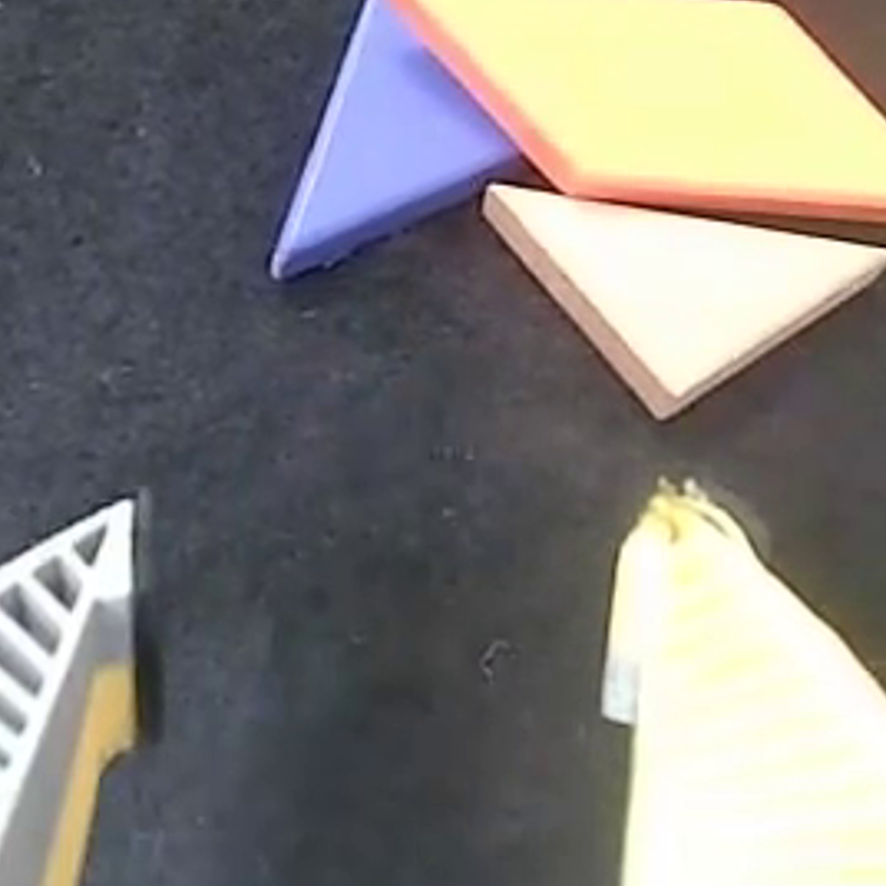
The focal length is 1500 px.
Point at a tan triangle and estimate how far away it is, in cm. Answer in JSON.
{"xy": [682, 289], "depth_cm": 17.8}
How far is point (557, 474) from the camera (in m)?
0.176
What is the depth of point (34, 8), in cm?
20.6
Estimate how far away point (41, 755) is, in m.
0.101
